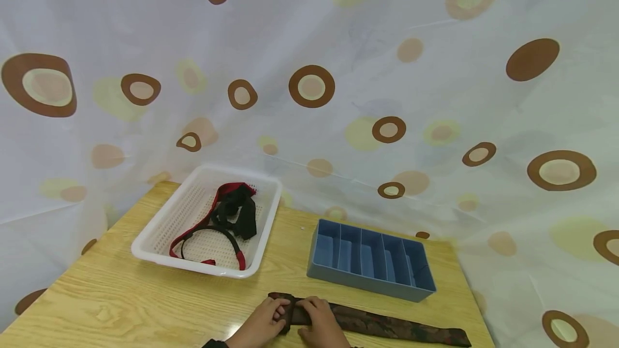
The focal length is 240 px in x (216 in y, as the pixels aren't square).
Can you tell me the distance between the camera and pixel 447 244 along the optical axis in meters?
0.780

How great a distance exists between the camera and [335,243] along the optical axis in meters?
0.701

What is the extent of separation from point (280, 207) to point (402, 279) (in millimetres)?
423

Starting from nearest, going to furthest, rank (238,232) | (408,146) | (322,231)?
(408,146)
(238,232)
(322,231)

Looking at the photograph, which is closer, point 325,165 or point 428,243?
point 325,165

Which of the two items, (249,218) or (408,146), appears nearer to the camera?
(408,146)

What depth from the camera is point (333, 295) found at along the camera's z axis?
590mm

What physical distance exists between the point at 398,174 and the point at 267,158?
362 mm

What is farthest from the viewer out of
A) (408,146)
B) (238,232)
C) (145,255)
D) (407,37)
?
(238,232)

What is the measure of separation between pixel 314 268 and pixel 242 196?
31.2cm

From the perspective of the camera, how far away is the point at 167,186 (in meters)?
0.750

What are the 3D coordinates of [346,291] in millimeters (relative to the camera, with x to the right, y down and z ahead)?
(107, 328, 606)

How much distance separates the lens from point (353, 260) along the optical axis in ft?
2.225

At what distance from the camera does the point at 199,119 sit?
0.585 metres

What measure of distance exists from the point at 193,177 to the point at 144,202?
6.53 inches

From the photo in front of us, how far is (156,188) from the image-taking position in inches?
29.01

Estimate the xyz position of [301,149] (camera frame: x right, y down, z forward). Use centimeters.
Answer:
(-0.6, -7.6, 64.7)

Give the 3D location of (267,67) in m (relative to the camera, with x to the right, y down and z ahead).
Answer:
(-0.074, -0.246, 0.494)

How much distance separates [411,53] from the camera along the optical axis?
44.4 cm

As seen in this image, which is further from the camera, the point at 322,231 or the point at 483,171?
the point at 322,231

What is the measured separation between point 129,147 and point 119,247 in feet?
0.884

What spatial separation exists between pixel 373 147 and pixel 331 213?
299 mm

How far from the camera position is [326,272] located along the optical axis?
0.623m
